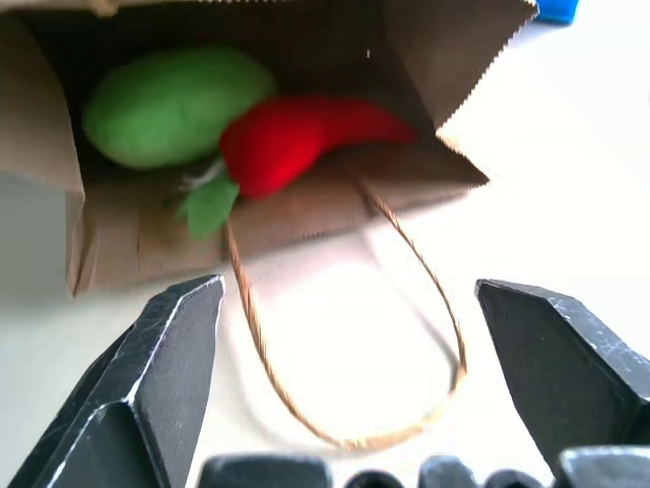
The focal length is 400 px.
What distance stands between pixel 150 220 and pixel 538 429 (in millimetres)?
185

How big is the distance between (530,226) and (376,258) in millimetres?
85

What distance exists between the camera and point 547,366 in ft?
0.244

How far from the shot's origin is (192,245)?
194 mm

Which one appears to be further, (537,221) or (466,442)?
(537,221)

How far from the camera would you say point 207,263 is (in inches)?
7.49

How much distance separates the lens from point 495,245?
201 millimetres

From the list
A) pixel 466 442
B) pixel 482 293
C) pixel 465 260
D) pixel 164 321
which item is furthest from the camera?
pixel 465 260

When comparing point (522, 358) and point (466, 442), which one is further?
point (466, 442)

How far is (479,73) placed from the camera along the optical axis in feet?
0.584

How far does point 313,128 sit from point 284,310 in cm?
9.1

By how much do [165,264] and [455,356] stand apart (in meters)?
0.136

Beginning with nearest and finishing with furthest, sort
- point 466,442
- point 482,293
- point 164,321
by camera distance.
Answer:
point 164,321 < point 482,293 < point 466,442

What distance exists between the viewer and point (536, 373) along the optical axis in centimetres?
7.8

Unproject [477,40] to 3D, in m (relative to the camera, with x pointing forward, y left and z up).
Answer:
(0.173, -0.069, 0.089)

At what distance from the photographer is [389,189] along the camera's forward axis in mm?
219

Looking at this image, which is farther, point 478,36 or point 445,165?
point 445,165

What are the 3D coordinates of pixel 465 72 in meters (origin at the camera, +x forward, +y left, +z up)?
(0.186, -0.068, 0.080)

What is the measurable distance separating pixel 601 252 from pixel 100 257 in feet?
0.806

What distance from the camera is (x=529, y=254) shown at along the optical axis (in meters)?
0.198

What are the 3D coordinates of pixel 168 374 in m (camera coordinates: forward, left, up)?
(0.066, 0.025, -0.022)

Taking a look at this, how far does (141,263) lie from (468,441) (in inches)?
6.20

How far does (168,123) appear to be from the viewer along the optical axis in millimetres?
192
